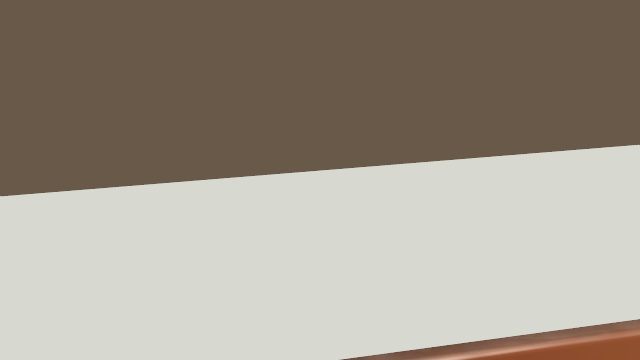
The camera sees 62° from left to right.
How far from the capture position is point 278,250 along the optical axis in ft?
0.954

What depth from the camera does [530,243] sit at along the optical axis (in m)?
0.315

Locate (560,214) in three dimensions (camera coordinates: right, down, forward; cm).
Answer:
(14.1, 2.0, 31.5)

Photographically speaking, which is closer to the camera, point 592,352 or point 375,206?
point 375,206

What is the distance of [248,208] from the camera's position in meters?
0.284

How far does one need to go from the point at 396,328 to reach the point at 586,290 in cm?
12.1

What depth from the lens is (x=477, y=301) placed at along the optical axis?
12.46 inches

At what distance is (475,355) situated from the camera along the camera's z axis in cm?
30.9

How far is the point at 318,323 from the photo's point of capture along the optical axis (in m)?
0.302

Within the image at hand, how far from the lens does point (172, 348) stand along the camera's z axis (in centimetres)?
29.1

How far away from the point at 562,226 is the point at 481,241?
0.051 meters

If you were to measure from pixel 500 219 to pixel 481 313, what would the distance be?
0.058 meters

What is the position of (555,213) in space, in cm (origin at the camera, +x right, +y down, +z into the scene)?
(13.8, 2.0, 31.4)

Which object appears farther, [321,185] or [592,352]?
[592,352]

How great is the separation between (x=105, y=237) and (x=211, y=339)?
79mm

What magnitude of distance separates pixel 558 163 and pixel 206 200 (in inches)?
7.86

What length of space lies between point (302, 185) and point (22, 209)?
0.140m

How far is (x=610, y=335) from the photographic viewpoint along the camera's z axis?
0.322m

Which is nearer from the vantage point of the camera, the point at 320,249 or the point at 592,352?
the point at 320,249

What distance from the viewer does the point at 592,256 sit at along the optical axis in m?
0.323

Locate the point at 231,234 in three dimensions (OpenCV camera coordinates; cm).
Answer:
(-4.7, 2.9, 28.5)
